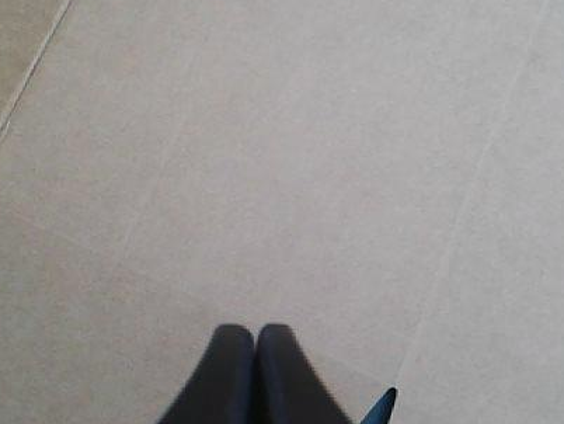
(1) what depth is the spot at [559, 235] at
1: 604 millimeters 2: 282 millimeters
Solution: 2
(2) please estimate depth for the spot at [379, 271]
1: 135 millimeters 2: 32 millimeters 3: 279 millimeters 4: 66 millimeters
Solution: 3
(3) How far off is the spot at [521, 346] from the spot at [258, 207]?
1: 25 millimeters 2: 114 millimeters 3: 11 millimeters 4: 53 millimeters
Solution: 2
